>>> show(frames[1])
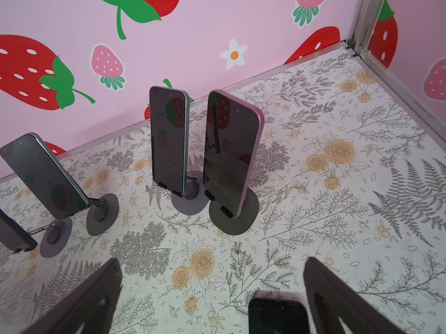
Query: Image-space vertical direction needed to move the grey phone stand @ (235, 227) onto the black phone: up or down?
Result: Up.
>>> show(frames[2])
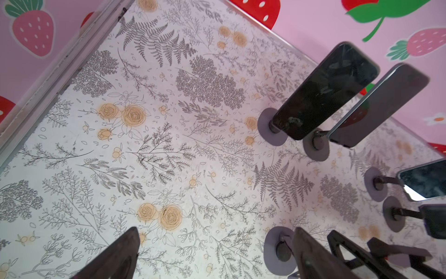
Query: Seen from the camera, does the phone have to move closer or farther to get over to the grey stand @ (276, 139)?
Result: Farther.
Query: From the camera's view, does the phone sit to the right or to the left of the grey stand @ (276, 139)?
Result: Right.
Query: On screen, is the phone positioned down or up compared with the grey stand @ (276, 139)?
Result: Up.
